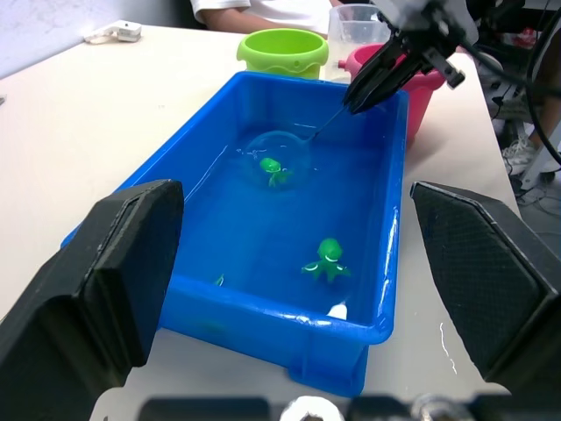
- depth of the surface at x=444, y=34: 24.3cm
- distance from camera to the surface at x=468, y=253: 7.2cm
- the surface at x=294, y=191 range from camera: 31.8cm
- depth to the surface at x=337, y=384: 19.6cm
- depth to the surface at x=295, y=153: 36.6cm
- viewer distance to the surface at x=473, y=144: 40.8cm
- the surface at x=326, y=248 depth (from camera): 25.4cm
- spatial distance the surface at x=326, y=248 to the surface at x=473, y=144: 27.3cm
